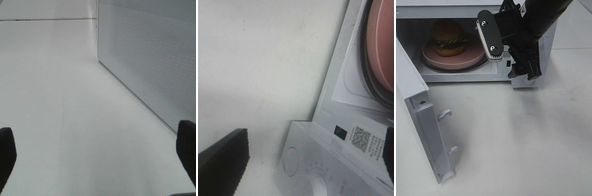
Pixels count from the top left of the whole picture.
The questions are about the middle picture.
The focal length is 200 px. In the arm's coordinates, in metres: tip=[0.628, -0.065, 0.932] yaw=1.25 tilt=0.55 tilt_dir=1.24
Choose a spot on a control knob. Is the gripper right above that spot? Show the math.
Control knob: pixel (318, 186)
Spot straight below the gripper: (241, 71)
Gap right in the picture ≈ 0.037 m
Gap up in the picture ≈ -0.097 m
Picture right, in the arm's axes = (cos(yaw), sin(yaw)) = (cos(1.25), sin(1.25)) = (0.315, 0.949)
Picture up, in the arm's axes = (-sin(yaw), cos(yaw)) = (-0.949, 0.315)
Move = gap right × picture right + gap up × picture up = 0.037 × (0.315, 0.949) + (-0.097) × (-0.949, 0.315) = (0.104, 0.005) m
Target = tip + move = (0.628, -0.065) + (0.104, 0.005) = (0.732, -0.060) m
Distance to move = √(0.104² + 0.005²) = 0.104 m
Lined up (within 0.02 m)? 0.104 ≥ 0.02, so no
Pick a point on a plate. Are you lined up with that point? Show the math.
Plate: pixel (390, 49)
Spot straight below the gripper: (241, 71)
Gap right in the picture ≈ 0.205 m
Gap up in the picture ≈ 0.020 m
Picture right, in the arm's axes = (cos(yaw), sin(yaw)) = (cos(1.25), sin(1.25)) = (0.315, 0.949)
Picture up, in the arm's axes = (-sin(yaw), cos(yaw)) = (-0.949, 0.315)
Move = gap right × picture right + gap up × picture up = 0.205 × (0.315, 0.949) + 0.020 × (-0.949, 0.315) = (0.046, 0.201) m
Target = tip + move = (0.628, -0.065) + (0.046, 0.201) = (0.674, 0.136) m
Distance to move = √(0.046² + 0.201²) = 0.206 m
Lined up (within 0.02 m)? 0.206 ≥ 0.02, so no
